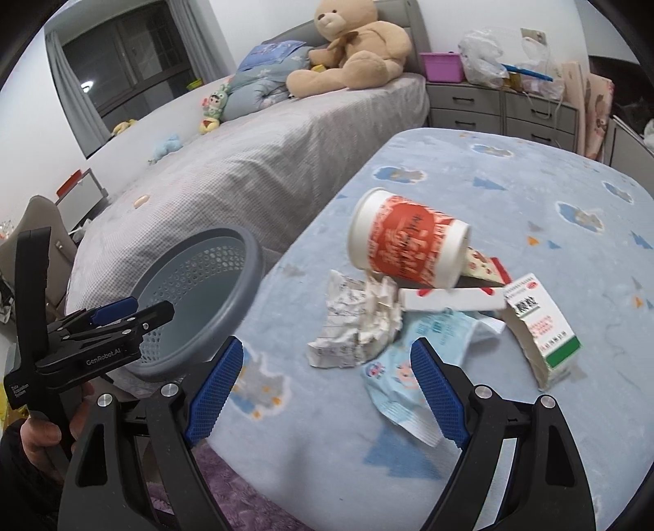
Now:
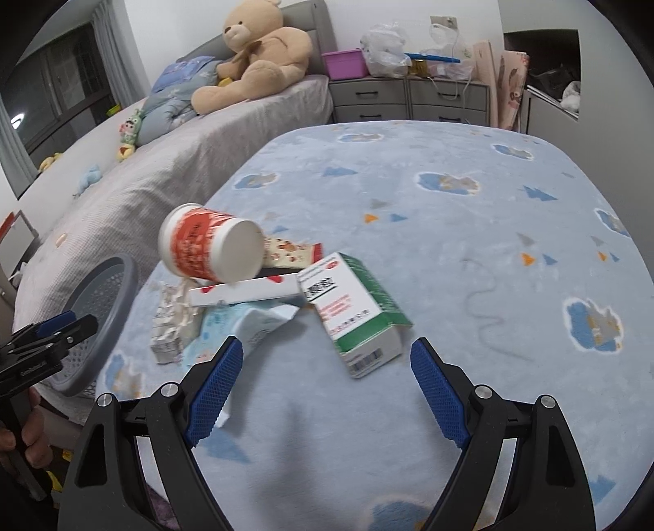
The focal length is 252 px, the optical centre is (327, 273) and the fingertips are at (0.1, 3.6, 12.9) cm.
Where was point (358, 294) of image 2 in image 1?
[557, 316]
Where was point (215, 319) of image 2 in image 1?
[434, 327]
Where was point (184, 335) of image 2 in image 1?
[380, 341]
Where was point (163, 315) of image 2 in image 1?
[346, 313]
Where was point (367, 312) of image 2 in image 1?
[565, 334]
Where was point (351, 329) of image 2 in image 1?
[556, 348]
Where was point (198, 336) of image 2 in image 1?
[395, 343]
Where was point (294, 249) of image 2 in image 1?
[485, 261]
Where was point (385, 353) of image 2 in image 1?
[567, 370]
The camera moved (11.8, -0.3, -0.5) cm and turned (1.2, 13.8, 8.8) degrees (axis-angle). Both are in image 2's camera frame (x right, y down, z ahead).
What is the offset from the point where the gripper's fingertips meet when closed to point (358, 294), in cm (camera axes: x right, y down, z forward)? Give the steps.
Same point in image 1: (557, 316)
Lens distortion: too large to triangulate
Depth ~ 16.7 cm
Right of the camera = (x - centre x) * depth / focal length = (358 - 327) * 16.7 / 252 = 2.1 cm
Down from the camera = (y - centre y) * depth / focal length = (294 - 273) * 16.7 / 252 = 1.4 cm
Offset = (right, down, depth) - fingertips = (2.1, 1.4, 16.7) - (0.1, 3.6, 12.9) = (2.0, -2.2, 3.8) cm
Between the fingers? no
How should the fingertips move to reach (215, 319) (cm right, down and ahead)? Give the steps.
Same point in image 1: (434, 327)
Lens distortion: too large to triangulate
Depth ~ 16.9 cm
Right of the camera ~ -8.2 cm
Down from the camera ~ 3.3 cm
Offset = (right, down, depth) - fingertips = (-8.2, 3.3, 16.9) - (0.1, 3.6, 12.9) = (-8.3, -0.3, 4.0) cm
Between the fingers? no
